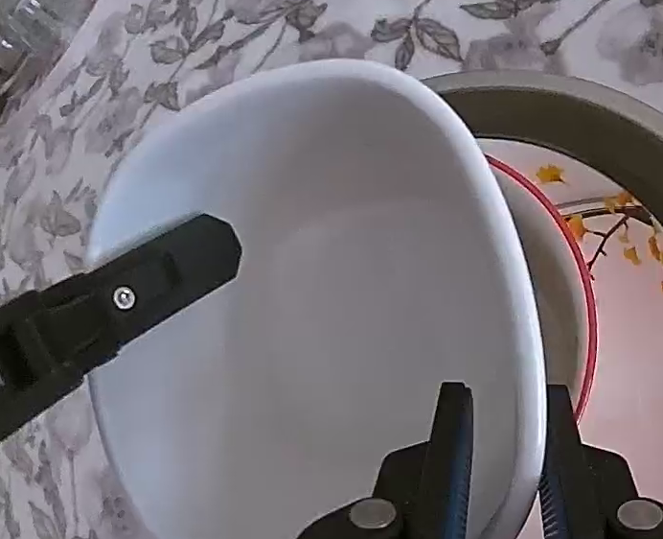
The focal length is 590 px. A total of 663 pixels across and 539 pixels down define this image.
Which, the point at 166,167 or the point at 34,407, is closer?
the point at 34,407

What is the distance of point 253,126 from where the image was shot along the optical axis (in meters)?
0.129

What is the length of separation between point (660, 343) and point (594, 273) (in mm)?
37

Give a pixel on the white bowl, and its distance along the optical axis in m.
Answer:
(330, 280), 0.156 m

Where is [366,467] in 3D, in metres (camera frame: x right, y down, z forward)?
(0.007, 0.051, 0.147)

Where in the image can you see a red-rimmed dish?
[582,298]

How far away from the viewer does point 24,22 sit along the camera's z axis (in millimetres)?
522

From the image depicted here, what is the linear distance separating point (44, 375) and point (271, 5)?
1.201 feet

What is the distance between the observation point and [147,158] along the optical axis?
133 mm

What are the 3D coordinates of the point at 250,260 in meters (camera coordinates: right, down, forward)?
(-0.023, -0.002, 0.162)

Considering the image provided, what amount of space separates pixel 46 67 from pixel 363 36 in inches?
16.44

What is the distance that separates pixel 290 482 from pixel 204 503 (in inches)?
0.96

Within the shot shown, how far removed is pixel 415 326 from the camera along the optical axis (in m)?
0.144

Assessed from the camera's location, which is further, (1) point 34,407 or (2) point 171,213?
(2) point 171,213

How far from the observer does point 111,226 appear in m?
0.139

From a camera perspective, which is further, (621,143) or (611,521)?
(621,143)

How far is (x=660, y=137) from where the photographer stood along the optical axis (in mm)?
164

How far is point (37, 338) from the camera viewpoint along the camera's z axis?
94 mm

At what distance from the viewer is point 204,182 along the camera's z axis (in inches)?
5.63
